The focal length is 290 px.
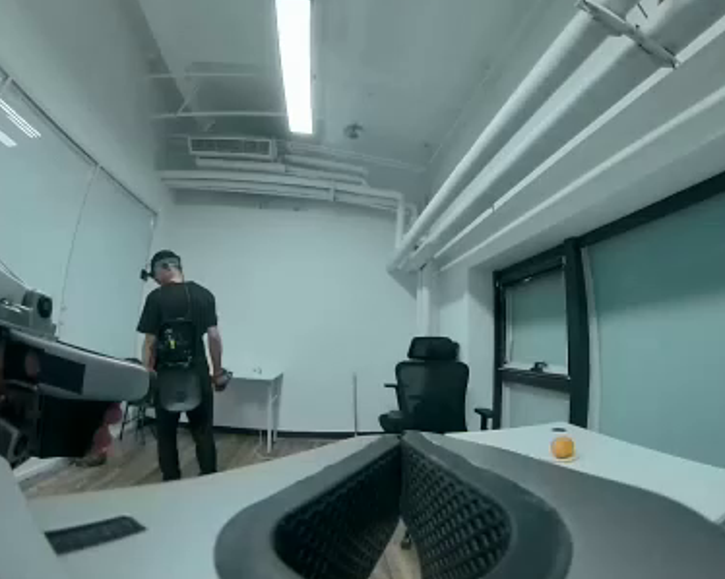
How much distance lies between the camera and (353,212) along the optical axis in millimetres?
3659

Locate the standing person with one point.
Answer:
(181, 363)

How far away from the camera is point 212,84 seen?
2.441 metres

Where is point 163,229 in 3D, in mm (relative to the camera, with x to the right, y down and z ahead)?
(-2398, -705, 3231)

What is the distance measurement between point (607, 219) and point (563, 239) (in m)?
0.368

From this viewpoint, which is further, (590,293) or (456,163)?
(456,163)

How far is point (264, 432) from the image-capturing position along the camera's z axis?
119.52 inches

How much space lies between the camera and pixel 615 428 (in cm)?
113.9

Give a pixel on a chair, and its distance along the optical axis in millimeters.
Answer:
[429, 378], 1959 millimeters

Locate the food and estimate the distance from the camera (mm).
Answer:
(563,448), 741 mm

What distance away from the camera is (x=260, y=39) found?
1981mm

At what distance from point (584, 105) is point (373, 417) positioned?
3.314 meters

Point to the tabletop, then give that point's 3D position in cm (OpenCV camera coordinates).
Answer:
(652,475), at (78.8, 53.7, 49.6)

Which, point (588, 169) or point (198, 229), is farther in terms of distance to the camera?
point (198, 229)

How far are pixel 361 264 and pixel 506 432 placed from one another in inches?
106.34

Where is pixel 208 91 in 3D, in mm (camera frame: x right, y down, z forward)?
(-1619, -1973, 2534)

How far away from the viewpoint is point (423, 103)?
2.504m

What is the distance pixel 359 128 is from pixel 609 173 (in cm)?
208.3

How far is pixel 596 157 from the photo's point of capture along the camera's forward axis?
1046mm

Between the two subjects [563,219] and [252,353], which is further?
[252,353]

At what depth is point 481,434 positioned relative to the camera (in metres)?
1.087
